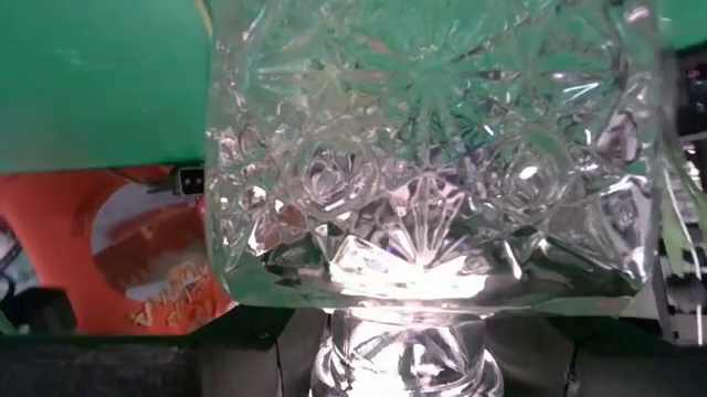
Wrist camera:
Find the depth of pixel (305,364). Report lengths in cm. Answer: 7.9
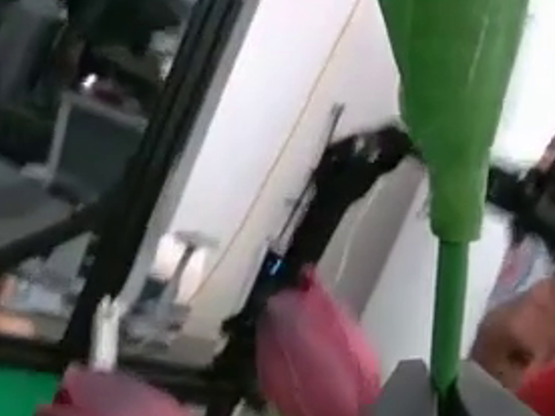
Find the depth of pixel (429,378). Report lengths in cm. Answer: 9.0
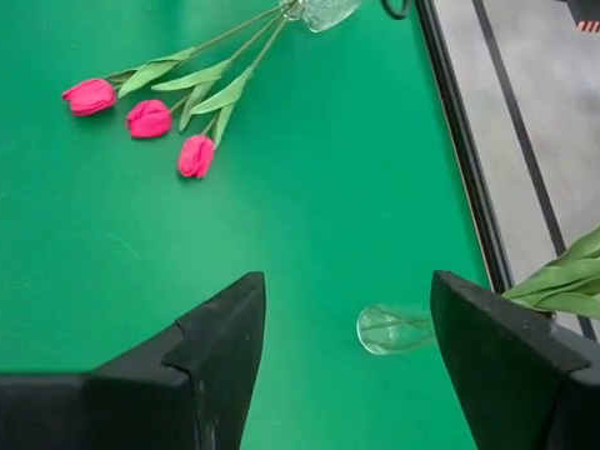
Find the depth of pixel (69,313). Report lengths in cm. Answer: 37.6
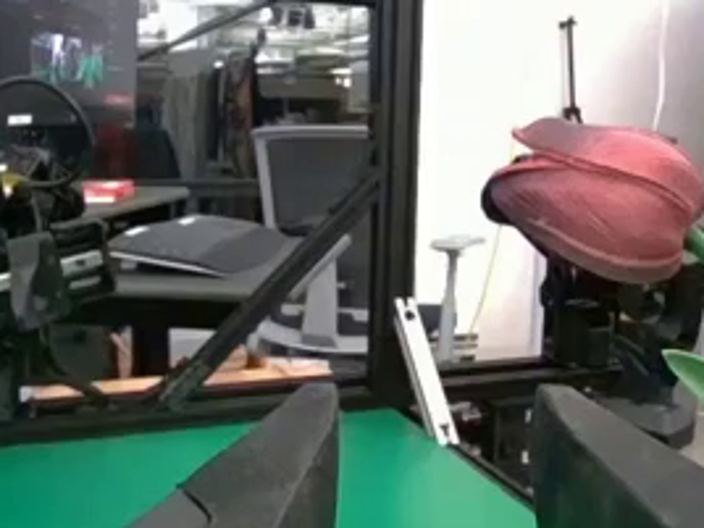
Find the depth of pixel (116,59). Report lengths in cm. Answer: 158.4
